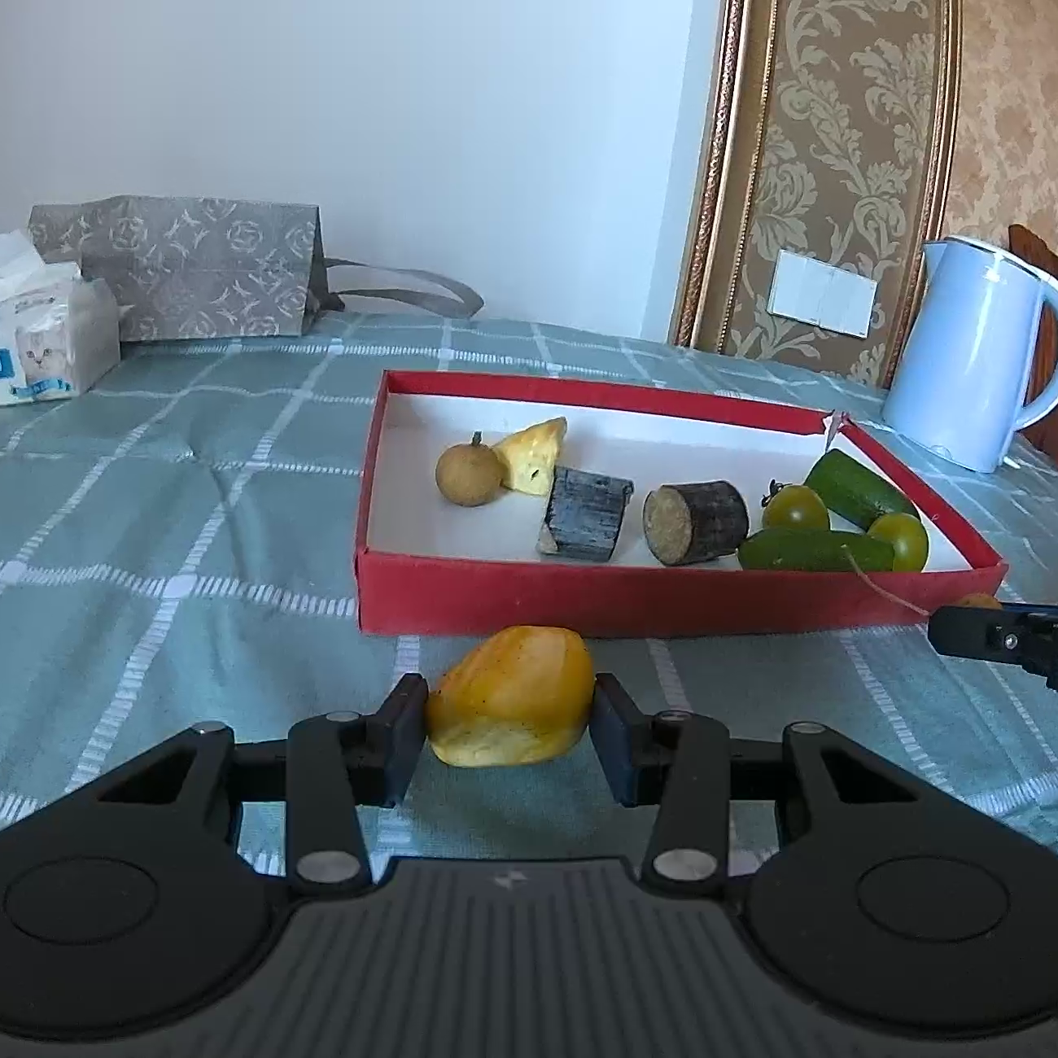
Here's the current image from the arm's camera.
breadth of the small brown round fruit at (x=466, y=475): 0.030 metres
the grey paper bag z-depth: 0.430 metres
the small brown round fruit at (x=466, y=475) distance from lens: 0.264 metres
